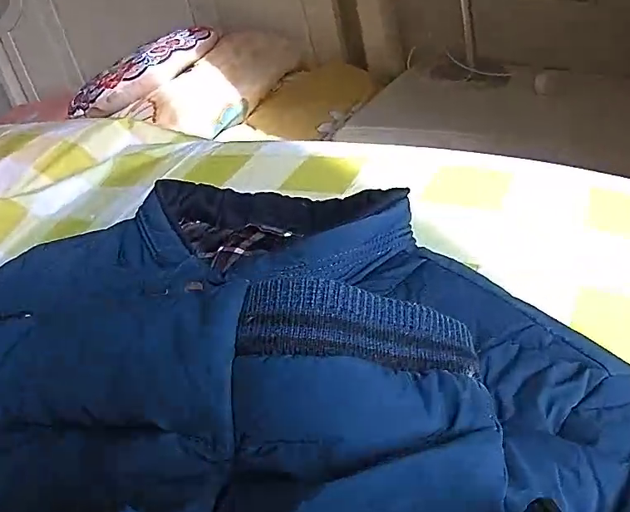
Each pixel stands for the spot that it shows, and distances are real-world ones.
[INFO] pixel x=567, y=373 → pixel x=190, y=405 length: 14.6 cm
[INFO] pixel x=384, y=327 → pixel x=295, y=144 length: 32.9 cm
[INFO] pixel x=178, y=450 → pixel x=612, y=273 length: 24.7 cm
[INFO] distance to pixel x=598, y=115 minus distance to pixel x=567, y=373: 55.2 cm
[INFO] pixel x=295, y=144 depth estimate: 46.8 cm
